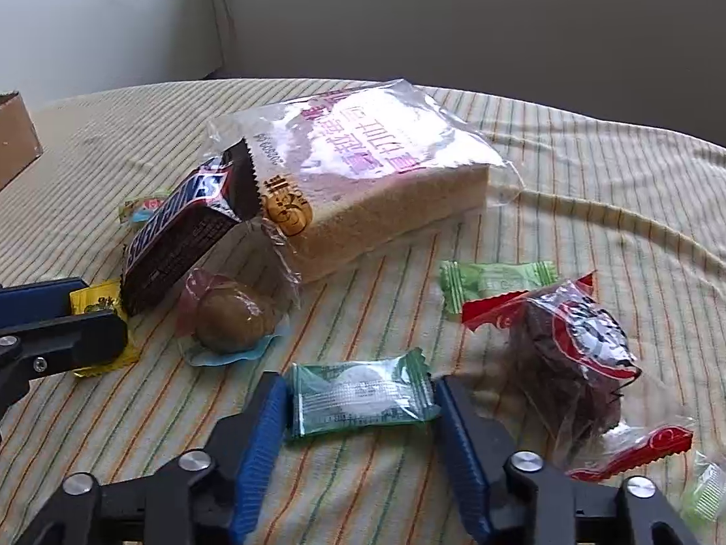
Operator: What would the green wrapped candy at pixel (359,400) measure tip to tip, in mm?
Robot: 42mm.
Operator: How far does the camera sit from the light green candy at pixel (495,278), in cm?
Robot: 14.8cm.
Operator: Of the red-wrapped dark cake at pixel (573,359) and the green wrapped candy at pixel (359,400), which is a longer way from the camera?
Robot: The green wrapped candy.
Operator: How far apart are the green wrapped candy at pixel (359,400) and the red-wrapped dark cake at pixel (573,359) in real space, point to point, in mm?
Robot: 62mm.
